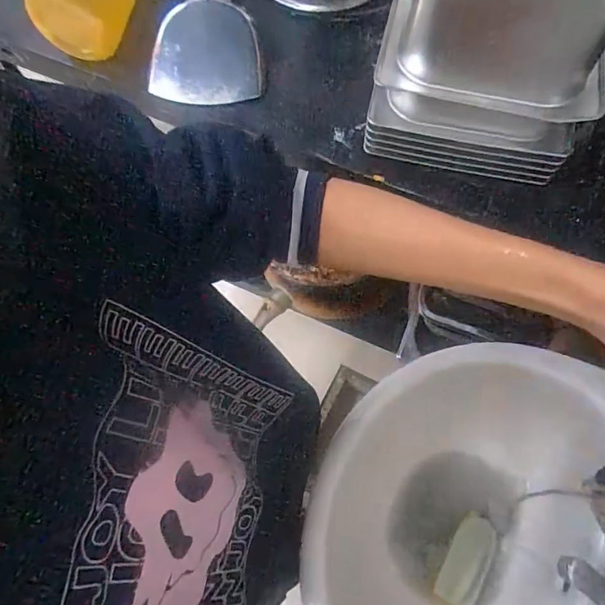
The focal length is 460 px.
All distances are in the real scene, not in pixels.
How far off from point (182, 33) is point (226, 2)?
5.8cm

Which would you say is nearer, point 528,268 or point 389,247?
point 528,268

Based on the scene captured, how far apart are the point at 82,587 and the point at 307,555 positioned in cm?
38.5

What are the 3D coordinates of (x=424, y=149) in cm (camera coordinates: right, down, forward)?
(11.5, -14.4, 43.0)

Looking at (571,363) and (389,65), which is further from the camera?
(571,363)

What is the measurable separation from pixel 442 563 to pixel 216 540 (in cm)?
39.7

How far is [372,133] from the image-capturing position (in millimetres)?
427

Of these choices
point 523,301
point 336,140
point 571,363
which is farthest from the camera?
point 571,363

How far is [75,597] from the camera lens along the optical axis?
241mm

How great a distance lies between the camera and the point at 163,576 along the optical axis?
314mm

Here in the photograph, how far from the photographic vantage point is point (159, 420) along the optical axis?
29.6cm

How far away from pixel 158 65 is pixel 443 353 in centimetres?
48.3

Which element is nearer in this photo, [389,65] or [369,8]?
[389,65]

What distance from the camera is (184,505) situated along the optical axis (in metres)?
0.32

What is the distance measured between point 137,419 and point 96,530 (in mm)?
62

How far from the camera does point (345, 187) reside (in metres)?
0.32

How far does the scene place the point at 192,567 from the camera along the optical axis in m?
0.36

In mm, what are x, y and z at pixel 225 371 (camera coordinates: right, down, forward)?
(-66, 59, 395)

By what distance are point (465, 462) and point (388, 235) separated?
52.0 cm

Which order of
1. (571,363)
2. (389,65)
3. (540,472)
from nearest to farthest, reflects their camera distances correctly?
(389,65) → (571,363) → (540,472)

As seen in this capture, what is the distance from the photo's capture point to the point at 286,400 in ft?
1.54

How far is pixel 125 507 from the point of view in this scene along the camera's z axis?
0.28 meters

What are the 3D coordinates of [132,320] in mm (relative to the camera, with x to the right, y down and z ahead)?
(-112, 12, 308)
